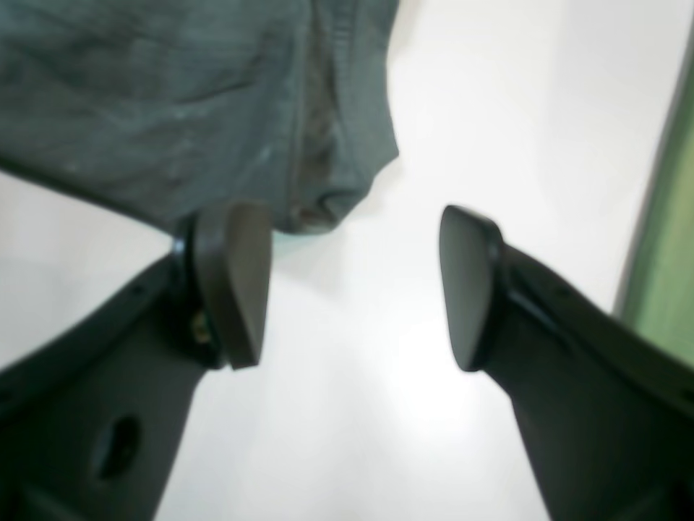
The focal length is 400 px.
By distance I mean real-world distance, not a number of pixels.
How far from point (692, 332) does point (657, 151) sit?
0.124 metres

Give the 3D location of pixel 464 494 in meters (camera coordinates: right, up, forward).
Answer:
(0.065, -0.130, 0.218)

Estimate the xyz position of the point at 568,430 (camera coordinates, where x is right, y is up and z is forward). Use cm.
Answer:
(3.8, -2.9, 6.7)

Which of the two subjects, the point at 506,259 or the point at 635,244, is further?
the point at 635,244

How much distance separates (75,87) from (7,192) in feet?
0.158

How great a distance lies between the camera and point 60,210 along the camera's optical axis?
0.517 feet

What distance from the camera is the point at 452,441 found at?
0.214 meters

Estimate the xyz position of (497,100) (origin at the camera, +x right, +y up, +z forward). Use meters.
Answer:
(0.082, 0.087, 0.212)

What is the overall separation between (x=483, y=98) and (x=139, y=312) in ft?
0.658

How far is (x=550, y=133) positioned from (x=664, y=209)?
101 millimetres

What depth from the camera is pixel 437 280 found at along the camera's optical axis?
0.676 ft

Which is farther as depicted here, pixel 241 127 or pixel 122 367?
pixel 241 127

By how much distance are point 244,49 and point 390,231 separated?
10.5cm

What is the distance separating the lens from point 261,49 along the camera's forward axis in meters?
0.175

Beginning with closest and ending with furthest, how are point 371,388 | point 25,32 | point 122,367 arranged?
1. point 122,367
2. point 25,32
3. point 371,388

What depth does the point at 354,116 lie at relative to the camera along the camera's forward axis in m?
0.188

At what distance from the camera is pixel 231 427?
0.181m

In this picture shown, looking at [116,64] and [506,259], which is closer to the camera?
[506,259]

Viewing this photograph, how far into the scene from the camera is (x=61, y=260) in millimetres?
159

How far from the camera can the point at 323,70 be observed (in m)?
0.184

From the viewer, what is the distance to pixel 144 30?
0.533ft

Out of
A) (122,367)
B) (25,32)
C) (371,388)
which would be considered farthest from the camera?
(371,388)

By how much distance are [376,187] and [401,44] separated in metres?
0.072
